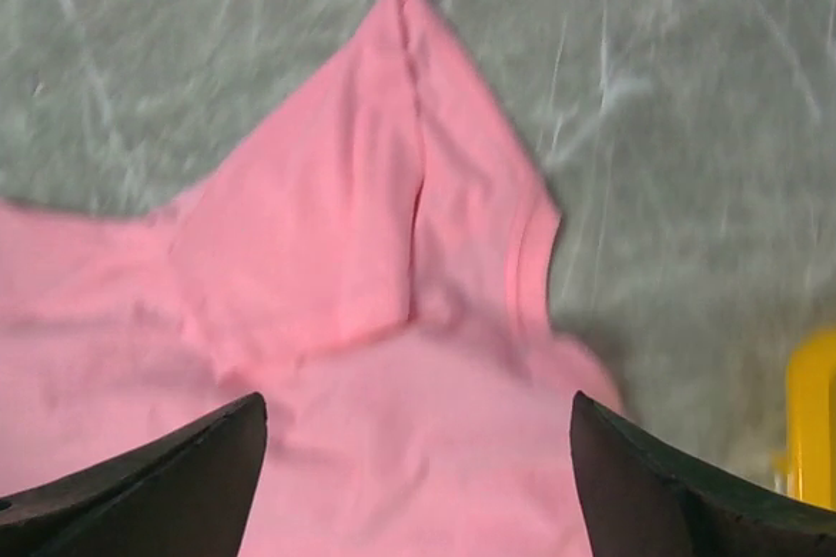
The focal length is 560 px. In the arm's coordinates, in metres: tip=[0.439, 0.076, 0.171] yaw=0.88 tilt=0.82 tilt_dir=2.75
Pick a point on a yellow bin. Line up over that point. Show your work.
Yellow bin: pixel (831, 464)
Going straight down, the gripper lands at: (519, 347)
Gap right in the picture ≈ 0.125 m
Gap up in the picture ≈ -0.033 m
Picture right, in the arm's axes = (cos(yaw), sin(yaw)) = (cos(0.88), sin(0.88)) = (0.637, 0.771)
Picture up, in the arm's axes = (-sin(yaw), cos(yaw)) = (-0.771, 0.637)
Move = gap right · picture right + gap up · picture up = 0.125 · (0.637, 0.771) + (-0.033) · (-0.771, 0.637) = (0.105, 0.075) m
New position = tip + move = (0.439, 0.076) + (0.105, 0.075) = (0.544, 0.151) m
Distance to move = √(0.105² + 0.075²) = 0.129 m
Lined up before moving (within 0.02 m)? 0.129 ≥ 0.02, so no
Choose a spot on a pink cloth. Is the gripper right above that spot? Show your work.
Pink cloth: pixel (353, 272)
Going straight down, the gripper lands at: (519, 347)
Gap right in the picture ≈ -0.093 m
Gap up in the picture ≈ 0.040 m
Picture right, in the arm's axes = (cos(yaw), sin(yaw)) = (cos(0.88), sin(0.88)) = (0.637, 0.771)
Picture up, in the arm's axes = (-sin(yaw), cos(yaw)) = (-0.771, 0.637)
Move = gap right · picture right + gap up · picture up = -0.093 · (0.637, 0.771) + 0.040 · (-0.771, 0.637) = (-0.090, -0.046) m
New position = tip + move = (0.439, 0.076) + (-0.090, -0.046) = (0.349, 0.030) m
Distance to move = √((-0.090)² + (-0.046)²) = 0.101 m
Lined up (within 0.02 m)? 0.101 ≥ 0.02, so no
